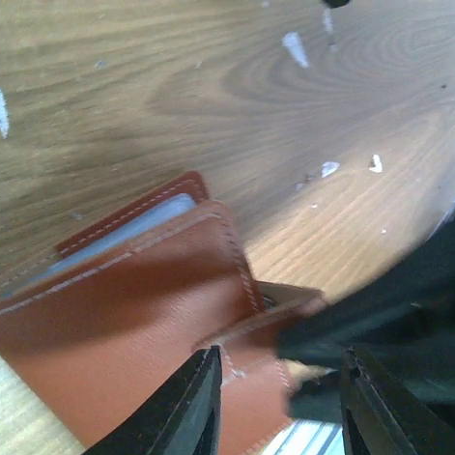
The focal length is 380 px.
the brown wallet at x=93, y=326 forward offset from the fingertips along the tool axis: 11 mm
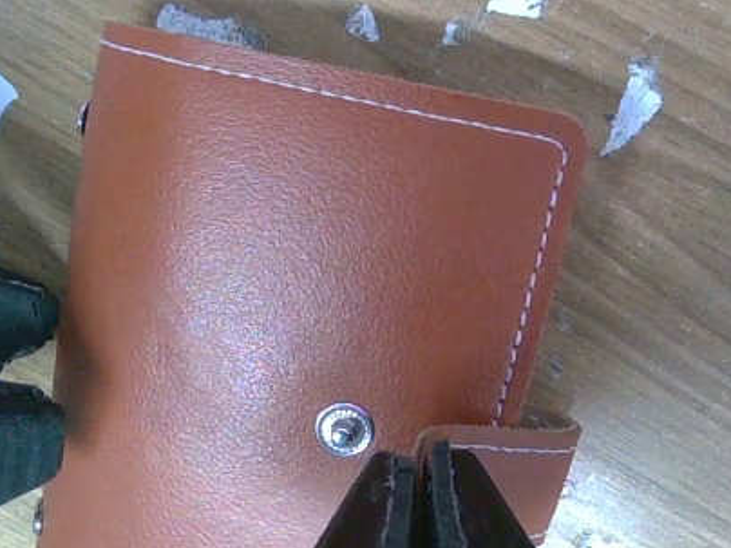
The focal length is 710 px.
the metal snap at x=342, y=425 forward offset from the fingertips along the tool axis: 14 mm
